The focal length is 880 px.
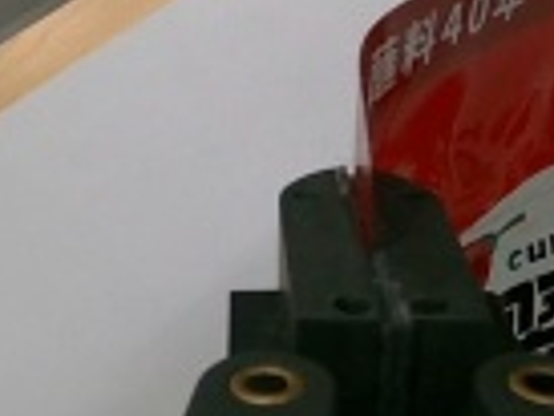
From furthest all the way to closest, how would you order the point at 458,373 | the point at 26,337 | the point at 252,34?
the point at 252,34, the point at 26,337, the point at 458,373

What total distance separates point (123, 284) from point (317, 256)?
9.45 inches

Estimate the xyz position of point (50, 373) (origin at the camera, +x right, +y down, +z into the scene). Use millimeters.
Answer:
(-78, 57, 301)

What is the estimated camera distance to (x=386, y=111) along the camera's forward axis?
112mm

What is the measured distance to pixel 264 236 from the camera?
1.078ft

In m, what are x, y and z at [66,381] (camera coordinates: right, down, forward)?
(-0.072, 0.059, 0.297)

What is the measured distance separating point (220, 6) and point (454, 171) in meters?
0.342

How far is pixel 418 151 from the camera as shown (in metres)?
0.120

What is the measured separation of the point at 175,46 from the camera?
0.431 meters

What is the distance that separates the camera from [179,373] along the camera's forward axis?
11.48 inches

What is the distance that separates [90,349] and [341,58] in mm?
178

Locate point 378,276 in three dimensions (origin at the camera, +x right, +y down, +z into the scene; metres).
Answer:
(0.010, 0.007, 0.090)

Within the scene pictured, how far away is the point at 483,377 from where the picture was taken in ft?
0.242

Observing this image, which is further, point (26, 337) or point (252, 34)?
point (252, 34)

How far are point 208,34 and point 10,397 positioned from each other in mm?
211

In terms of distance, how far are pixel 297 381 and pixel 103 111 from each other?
34.6 cm

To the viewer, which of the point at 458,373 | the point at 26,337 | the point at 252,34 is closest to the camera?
the point at 458,373

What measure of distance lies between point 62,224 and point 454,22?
0.266m

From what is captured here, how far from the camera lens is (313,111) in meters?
0.377

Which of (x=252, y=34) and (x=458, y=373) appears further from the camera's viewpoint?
(x=252, y=34)

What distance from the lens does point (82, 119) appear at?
401 millimetres

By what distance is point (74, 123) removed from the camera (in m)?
0.401

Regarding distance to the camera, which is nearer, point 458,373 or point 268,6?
point 458,373
